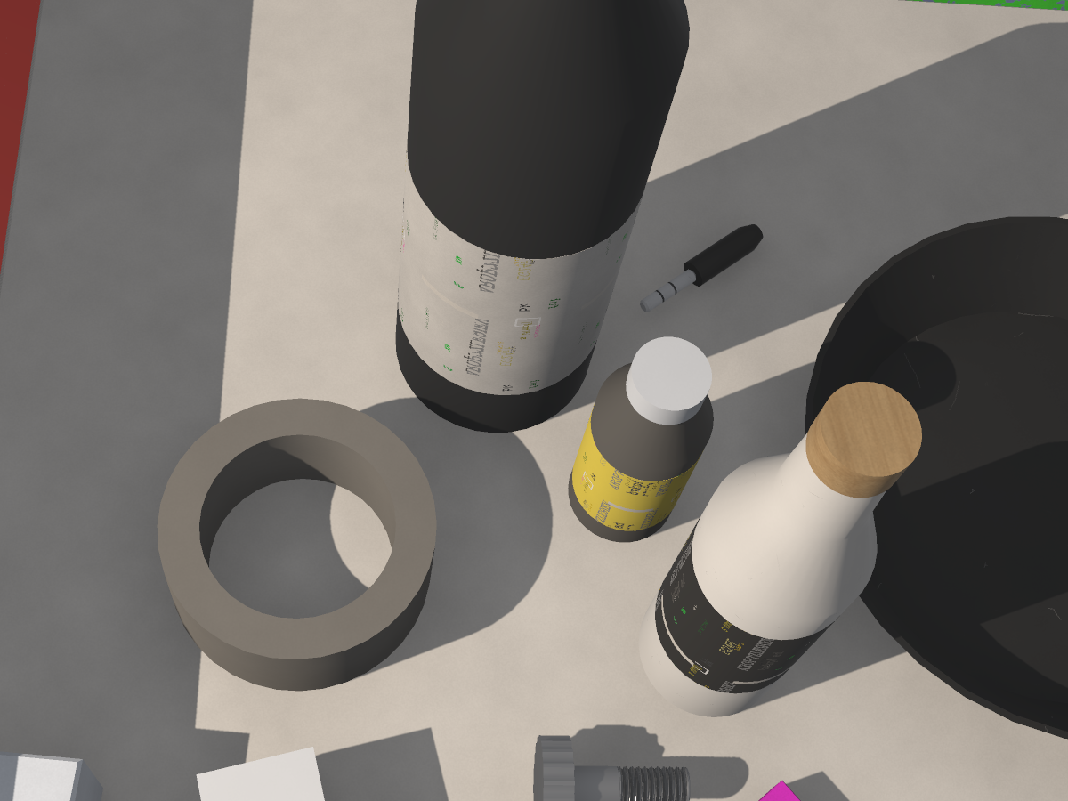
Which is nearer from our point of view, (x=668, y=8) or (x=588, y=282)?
(x=668, y=8)

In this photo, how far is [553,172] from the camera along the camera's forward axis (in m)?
0.514

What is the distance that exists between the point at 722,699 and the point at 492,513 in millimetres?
127

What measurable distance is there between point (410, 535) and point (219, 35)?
0.951ft

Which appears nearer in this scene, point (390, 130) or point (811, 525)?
point (811, 525)

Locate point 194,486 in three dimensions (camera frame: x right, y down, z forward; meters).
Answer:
(-0.133, 0.034, 0.630)

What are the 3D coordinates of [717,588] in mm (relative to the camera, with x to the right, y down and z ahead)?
(63, 64, 548)

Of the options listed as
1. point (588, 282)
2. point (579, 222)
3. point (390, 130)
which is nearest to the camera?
point (579, 222)

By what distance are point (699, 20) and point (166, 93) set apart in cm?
26.5

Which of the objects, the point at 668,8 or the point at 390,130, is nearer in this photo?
the point at 668,8

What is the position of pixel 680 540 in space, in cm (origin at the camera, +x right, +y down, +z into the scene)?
(6.3, 6.0, 69.4)

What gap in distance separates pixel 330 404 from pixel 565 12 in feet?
0.762

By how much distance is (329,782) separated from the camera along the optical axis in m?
0.636

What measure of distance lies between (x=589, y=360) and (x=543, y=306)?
10.2cm

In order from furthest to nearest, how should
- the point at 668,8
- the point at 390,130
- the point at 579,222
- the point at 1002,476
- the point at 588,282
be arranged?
the point at 390,130 → the point at 1002,476 → the point at 588,282 → the point at 579,222 → the point at 668,8

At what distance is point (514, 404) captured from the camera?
679 mm

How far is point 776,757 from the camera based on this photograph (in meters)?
0.659

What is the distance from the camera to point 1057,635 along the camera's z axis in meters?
0.690

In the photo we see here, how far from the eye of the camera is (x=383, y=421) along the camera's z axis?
0.702 metres

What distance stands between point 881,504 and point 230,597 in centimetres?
28.5

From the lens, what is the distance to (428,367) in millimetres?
672

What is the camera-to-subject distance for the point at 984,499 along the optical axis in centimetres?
71.2

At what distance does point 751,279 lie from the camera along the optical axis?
751mm
